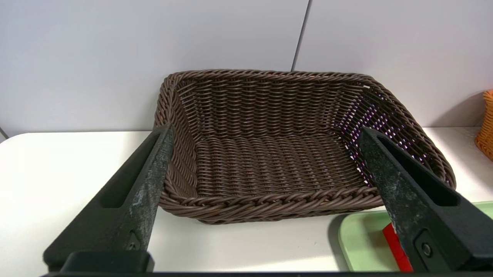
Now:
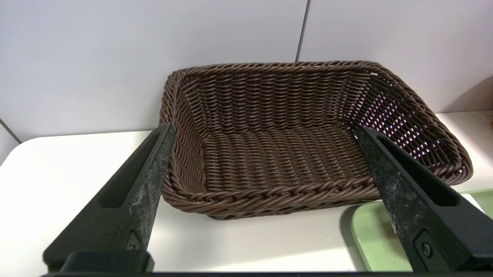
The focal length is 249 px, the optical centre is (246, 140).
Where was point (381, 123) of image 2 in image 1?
hidden
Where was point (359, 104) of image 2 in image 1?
[351, 115]
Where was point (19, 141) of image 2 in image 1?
[6, 135]
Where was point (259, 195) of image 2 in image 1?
[251, 201]
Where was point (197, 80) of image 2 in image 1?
[193, 83]
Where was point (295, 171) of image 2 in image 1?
[286, 178]
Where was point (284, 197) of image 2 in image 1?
[275, 205]
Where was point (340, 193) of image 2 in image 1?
[330, 202]
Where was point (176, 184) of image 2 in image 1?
[168, 188]
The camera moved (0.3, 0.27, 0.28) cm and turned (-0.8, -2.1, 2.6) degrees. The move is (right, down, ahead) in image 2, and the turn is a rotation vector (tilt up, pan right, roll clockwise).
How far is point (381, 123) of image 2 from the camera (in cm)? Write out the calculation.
Same point in image 1: hidden, so can't triangulate
Depth by eye ≈ 33.5 cm
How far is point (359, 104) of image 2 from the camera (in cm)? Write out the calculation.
Same point in image 1: (351, 115)
Lens distortion: small
With the camera's turn undone = (351, 115) rotated by (0.8, 2.1, -2.6) degrees = (361, 106)
Parallax in x = 361 − 359 = 2 px, too small to triangulate
Depth by eye ≈ 36.6 cm
